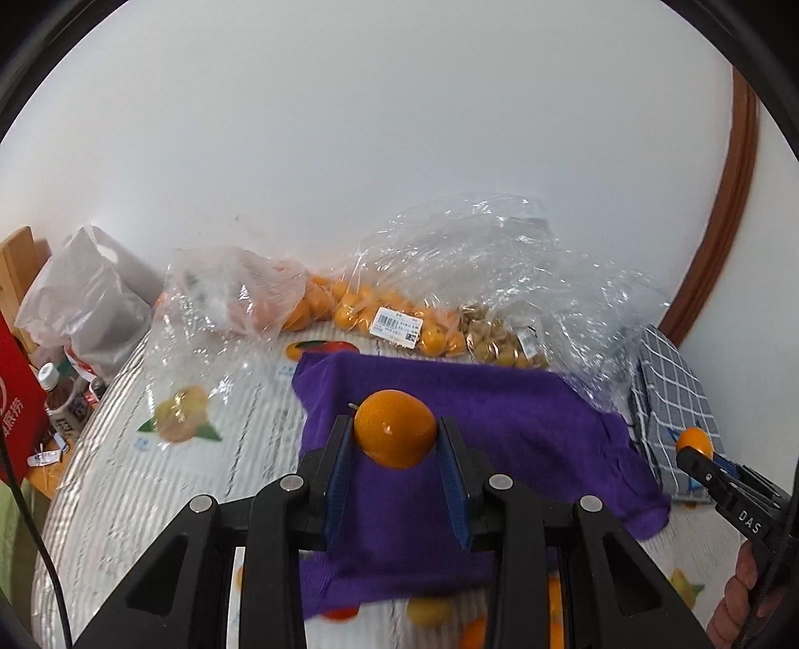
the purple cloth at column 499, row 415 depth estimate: 30.8 cm
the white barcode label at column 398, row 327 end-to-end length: 6.0 cm
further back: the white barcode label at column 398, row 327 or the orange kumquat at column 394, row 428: the white barcode label
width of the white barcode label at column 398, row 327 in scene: 4.1 cm
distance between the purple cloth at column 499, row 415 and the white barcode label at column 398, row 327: 15.6 cm
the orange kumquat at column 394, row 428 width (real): 3.1 cm
